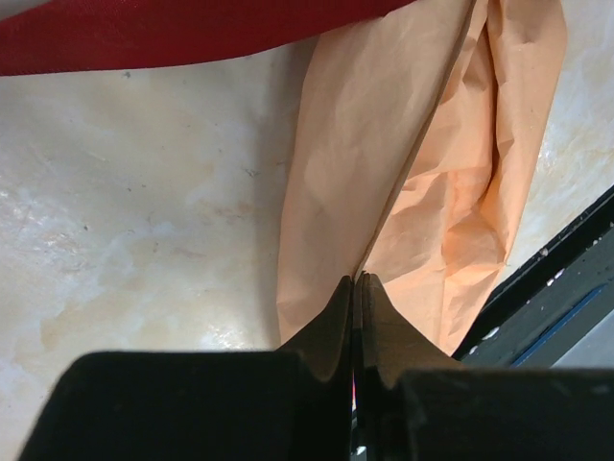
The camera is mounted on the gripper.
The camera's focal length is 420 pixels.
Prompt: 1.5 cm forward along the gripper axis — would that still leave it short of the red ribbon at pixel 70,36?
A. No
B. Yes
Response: B

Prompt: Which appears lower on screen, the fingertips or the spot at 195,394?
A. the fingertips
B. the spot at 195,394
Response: B

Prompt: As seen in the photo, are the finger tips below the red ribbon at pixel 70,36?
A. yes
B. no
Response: A

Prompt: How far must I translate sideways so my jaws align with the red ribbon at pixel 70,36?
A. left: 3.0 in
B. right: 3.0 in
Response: A

